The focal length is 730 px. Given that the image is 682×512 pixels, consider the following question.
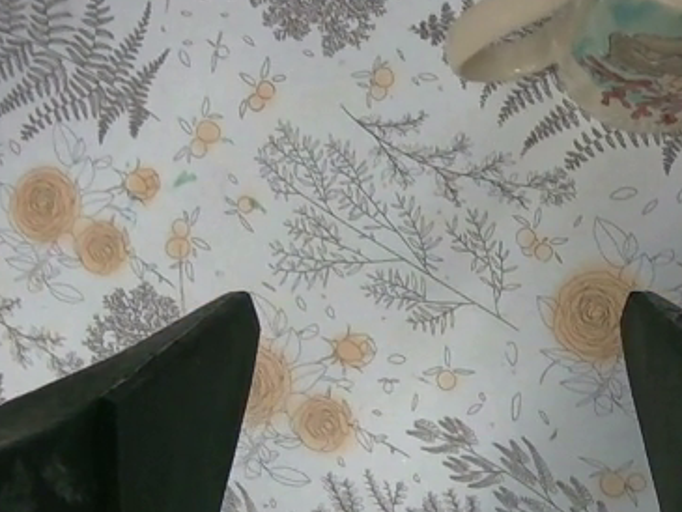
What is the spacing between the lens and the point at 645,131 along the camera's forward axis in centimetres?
31.9

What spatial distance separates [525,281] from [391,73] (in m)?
0.12

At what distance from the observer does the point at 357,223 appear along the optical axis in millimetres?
361

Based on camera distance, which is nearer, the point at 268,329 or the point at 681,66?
the point at 681,66

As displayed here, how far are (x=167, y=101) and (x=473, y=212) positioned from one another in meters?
0.17

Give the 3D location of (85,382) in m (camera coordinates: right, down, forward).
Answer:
(-0.033, 0.017, 0.103)

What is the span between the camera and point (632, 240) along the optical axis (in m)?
0.32

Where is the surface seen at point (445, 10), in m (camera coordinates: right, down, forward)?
(0.051, -0.120, 0.350)

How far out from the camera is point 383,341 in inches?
14.02

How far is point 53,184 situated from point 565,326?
274mm

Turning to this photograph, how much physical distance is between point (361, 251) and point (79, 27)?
196mm

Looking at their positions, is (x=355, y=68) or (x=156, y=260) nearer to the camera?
(x=355, y=68)

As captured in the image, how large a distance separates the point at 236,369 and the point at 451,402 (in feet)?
0.73

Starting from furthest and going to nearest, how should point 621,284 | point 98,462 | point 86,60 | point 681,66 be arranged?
point 86,60
point 621,284
point 681,66
point 98,462

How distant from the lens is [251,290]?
37.5 cm

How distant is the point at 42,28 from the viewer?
1.347 ft

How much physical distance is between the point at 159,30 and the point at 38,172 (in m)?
0.10

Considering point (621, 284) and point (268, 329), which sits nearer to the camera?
point (621, 284)

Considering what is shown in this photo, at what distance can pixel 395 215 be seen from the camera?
0.35 meters

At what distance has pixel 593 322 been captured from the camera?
32.9 cm

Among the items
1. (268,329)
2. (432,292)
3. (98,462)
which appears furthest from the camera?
(268,329)

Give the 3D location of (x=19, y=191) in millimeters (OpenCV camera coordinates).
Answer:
(-169, -35, 412)

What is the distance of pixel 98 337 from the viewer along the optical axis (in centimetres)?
39.8
